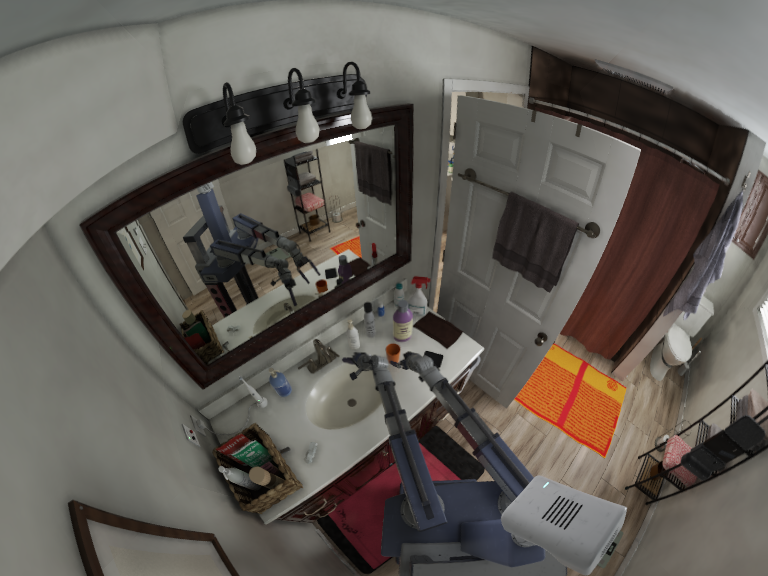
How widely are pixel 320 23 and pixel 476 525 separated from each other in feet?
5.100

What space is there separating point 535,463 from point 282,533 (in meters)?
1.789

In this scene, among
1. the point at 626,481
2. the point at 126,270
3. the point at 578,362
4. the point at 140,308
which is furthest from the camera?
the point at 578,362

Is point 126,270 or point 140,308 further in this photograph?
point 140,308

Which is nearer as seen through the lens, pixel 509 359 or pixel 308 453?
pixel 308 453

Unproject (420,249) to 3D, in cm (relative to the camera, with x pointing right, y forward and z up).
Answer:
(21.5, 168.6, 22.7)

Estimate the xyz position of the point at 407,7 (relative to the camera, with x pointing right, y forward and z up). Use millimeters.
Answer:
(92, 755, 1103)

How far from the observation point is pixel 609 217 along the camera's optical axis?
891 millimetres

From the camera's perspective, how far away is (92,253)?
0.538 m

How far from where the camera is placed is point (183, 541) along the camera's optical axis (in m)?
0.350

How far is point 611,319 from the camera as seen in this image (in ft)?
6.507

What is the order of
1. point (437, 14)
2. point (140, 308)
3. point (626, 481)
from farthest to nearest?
point (626, 481), point (437, 14), point (140, 308)

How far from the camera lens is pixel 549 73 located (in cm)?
163.8

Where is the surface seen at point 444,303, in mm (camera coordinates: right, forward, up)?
(437, 2061, -112)

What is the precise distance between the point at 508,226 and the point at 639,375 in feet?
8.193

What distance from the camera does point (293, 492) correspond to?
93.0 cm

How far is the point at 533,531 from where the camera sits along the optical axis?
261 millimetres

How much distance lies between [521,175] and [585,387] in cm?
209.7

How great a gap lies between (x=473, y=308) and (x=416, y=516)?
1390 mm

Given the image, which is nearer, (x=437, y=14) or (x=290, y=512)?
(x=437, y=14)

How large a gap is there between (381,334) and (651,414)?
108.59 inches

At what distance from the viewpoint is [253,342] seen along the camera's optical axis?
1.148 meters

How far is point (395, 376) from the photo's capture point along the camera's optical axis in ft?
4.442
